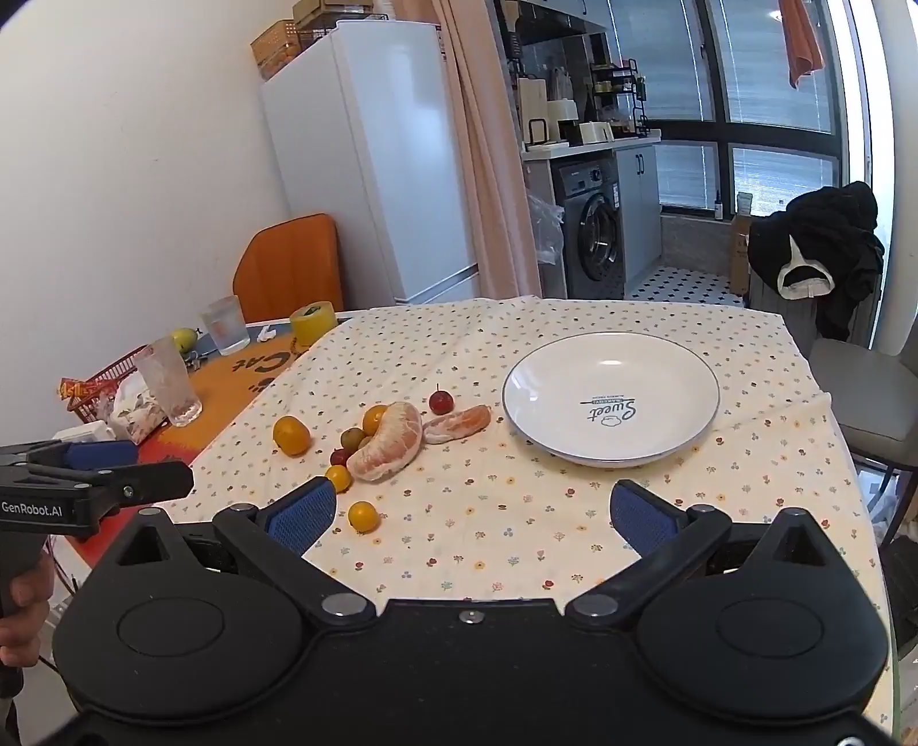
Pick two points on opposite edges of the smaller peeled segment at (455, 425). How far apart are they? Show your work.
Real span ≈ 6.9 cm
Endpoints: (423, 435), (491, 415)
Span in the image = sqrt((491 - 423)^2 + (435 - 415)^2) = 71 px
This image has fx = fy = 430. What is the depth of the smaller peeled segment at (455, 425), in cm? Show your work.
Depth = focal length * real span / span in the image = 430 * 6.9 / 71 = 41.8 cm
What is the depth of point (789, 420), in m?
0.321
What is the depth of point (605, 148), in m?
1.769
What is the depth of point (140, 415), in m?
0.526
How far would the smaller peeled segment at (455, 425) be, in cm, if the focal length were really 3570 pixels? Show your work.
Depth = focal length * real span / span in the image = 3570 * 6.9 / 71 = 346.9 cm
